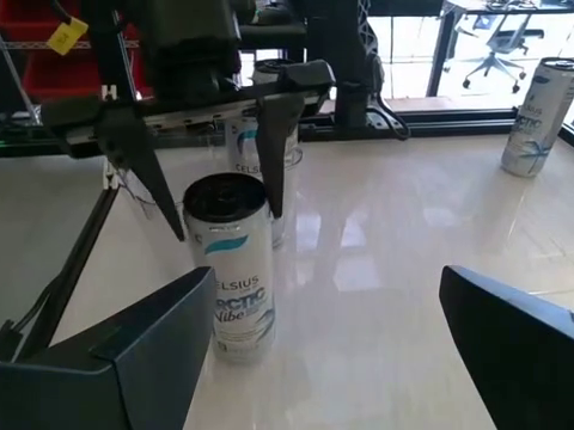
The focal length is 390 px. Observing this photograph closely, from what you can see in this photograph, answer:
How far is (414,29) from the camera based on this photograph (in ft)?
9.756

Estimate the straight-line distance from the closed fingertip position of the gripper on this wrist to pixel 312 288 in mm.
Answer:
297

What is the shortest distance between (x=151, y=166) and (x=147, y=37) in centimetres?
7.2

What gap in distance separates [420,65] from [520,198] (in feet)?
9.800

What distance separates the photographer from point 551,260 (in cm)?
42.6

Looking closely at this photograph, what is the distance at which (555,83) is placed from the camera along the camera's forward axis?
1.565 feet

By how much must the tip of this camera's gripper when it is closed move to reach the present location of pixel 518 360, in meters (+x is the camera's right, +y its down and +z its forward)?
(0.032, 0.010, -0.035)

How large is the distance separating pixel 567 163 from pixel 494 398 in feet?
2.175

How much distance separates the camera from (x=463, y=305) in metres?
0.093

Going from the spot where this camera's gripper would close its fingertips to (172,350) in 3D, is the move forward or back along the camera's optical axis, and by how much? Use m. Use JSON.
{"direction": "back", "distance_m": 0.031}

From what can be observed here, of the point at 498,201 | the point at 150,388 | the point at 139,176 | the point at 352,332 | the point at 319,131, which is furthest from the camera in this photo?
the point at 319,131

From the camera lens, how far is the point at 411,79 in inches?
115.55

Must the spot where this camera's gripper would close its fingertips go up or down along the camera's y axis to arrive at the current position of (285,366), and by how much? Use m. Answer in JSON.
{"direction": "down", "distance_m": 0.111}

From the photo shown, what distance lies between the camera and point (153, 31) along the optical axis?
0.198m

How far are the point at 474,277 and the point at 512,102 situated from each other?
79.6cm

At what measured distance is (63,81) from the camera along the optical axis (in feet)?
6.997

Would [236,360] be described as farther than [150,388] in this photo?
Yes

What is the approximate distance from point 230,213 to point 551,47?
3788 millimetres

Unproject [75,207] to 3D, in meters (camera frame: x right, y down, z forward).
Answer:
(-0.295, -0.011, 0.548)

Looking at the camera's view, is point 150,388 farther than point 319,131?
No

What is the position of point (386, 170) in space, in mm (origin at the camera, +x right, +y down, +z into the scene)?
(151, -67, 581)

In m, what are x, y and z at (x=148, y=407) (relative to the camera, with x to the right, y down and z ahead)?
(-0.025, 0.034, 0.069)

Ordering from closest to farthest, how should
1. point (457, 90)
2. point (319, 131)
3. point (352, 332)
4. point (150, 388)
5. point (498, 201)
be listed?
point (150, 388) → point (352, 332) → point (498, 201) → point (319, 131) → point (457, 90)

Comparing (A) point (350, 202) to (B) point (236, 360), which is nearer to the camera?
(B) point (236, 360)

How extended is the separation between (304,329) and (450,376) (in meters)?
0.131

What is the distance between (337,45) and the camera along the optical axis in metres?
0.559

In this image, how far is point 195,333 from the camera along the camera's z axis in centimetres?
9.0
